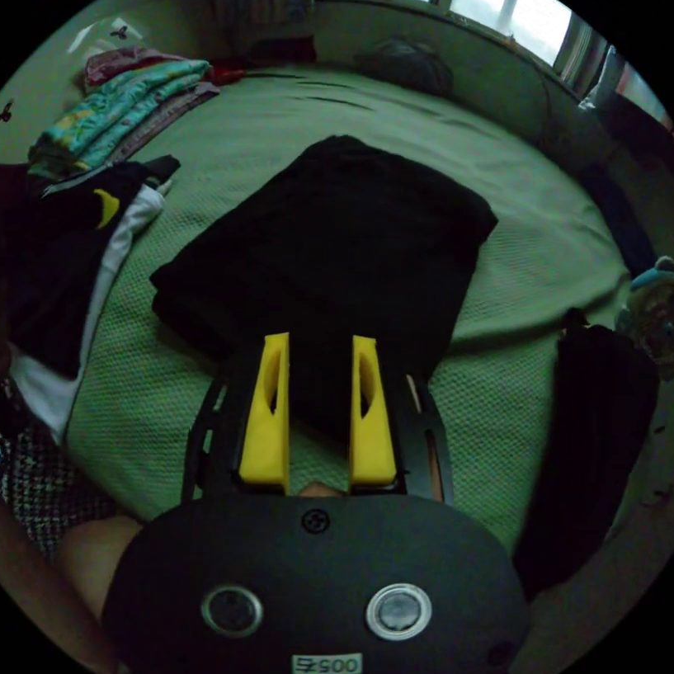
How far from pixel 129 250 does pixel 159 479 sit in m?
0.295

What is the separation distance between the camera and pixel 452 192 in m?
0.268

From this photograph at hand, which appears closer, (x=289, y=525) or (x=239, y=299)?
(x=289, y=525)

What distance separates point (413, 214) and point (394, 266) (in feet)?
0.310

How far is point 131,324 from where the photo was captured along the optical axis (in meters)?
0.207

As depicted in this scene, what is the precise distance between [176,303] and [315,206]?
19.1cm

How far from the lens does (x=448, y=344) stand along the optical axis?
0.758 feet

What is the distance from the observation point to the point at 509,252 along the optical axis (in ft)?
1.009

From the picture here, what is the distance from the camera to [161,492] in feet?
0.545

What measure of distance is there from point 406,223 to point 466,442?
0.264 m

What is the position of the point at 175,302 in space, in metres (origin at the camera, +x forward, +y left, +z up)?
(0.200, 0.164, 0.037)

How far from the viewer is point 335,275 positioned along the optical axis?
0.231 meters

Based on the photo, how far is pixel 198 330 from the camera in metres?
0.200

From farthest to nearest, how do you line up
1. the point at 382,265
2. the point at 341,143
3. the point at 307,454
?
the point at 341,143, the point at 382,265, the point at 307,454

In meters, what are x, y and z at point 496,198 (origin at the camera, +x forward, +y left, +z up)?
(0.356, -0.322, 0.279)

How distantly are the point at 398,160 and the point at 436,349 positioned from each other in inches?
11.34

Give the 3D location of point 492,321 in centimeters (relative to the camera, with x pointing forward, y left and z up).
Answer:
(25.4, -19.5, 2.1)

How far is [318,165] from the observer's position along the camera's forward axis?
274 mm

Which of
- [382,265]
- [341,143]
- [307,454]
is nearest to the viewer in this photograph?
[307,454]

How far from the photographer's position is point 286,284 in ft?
0.729

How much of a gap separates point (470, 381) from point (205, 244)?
33.5 cm

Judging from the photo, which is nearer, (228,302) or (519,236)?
(228,302)
